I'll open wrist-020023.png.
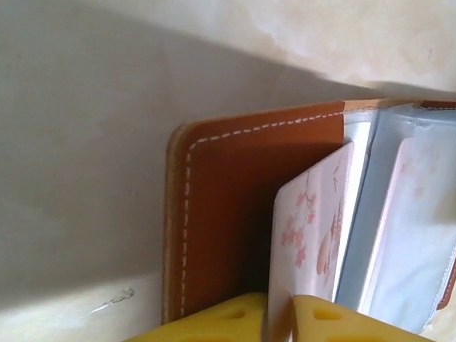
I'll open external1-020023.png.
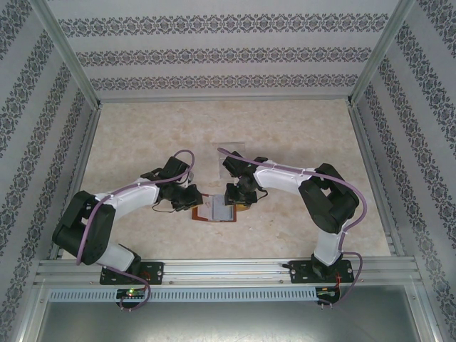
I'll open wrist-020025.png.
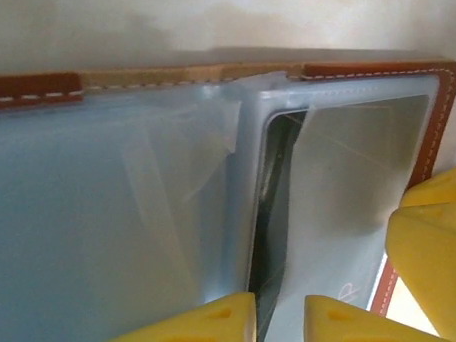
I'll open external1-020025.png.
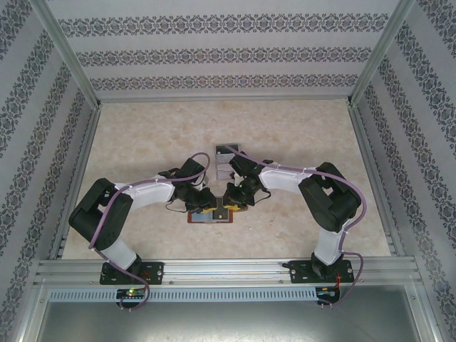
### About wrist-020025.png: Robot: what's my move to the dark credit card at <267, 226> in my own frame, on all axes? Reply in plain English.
The arm brings its fingertips to the dark credit card at <267, 226> by translating the gripper 0.1 inches left, 0.8 inches up and 0.3 inches forward.

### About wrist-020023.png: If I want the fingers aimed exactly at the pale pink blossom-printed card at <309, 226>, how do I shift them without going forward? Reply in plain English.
Aiming the tool tip at the pale pink blossom-printed card at <309, 226> without moving forward requires 0.3 inches right and 0.7 inches up.

